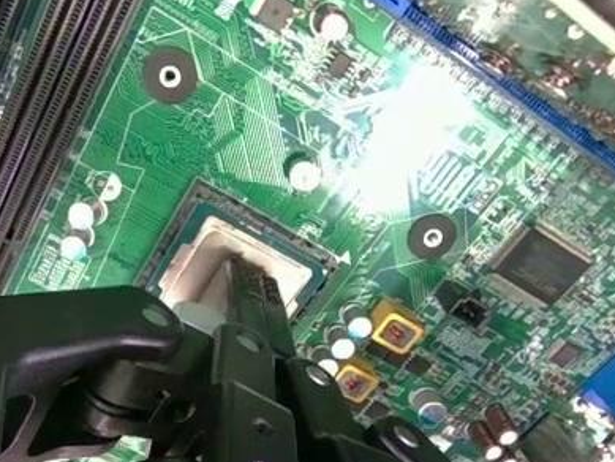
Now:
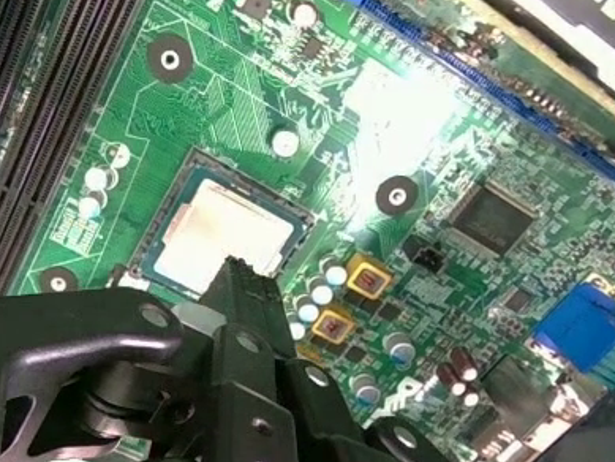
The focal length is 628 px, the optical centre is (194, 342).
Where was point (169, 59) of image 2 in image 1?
[169, 75]
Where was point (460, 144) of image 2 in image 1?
[509, 179]
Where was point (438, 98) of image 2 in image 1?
[486, 126]
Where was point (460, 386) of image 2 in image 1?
[497, 450]
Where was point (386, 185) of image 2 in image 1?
[420, 225]
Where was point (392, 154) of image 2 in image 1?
[429, 189]
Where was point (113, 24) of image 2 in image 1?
[101, 34]
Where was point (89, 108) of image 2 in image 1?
[73, 132]
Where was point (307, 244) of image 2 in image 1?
[327, 290]
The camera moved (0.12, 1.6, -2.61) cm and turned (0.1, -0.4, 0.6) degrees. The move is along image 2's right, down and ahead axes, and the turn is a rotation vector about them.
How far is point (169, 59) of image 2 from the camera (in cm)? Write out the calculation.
Match in image 1: (169, 75)
Lens distortion: small
With the camera's turn undone = (169, 75) rotated by (-0.1, 0.4, -0.6) degrees = (171, 77)
Disparity in y = 77 - 59 = 18 px
Pixels from centre = 77 - 342 = -265 px
Depth = (focal length * move down - pixels from centre * move ahead) / disparity = (628 * 1.6 - (-265) * (-2.61)) / 18 = (1004.8 - 691.65) / 18 = 313.15 / 18 = 17.4 cm
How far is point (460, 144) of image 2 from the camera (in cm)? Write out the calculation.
Match in image 1: (509, 179)
Lens distortion: small
With the camera's turn undone = (509, 179) rotated by (-0.1, 0.4, -0.6) degrees = (513, 176)
Disparity in x = 513 - 460 = 53 px
Pixels from centre = 513 - 194 = 319 px
Depth = (focal length * move right - pixels from centre * move ahead) / disparity = (628 * 0.12 - 319 * (-2.61)) / 53 = (75.36 - (-832.59)) / 53 = 907.95 / 53 = 17.1 cm
